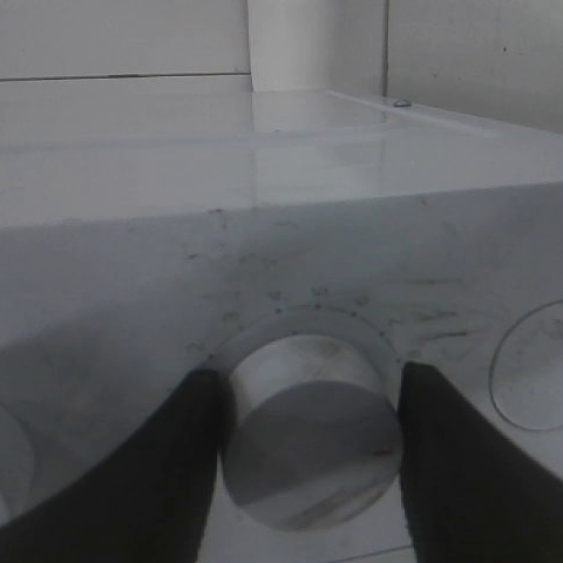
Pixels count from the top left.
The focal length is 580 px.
### my fingertips and the round button at pixel <555, 368>: how far apart, in centimeters?
6.4 cm.

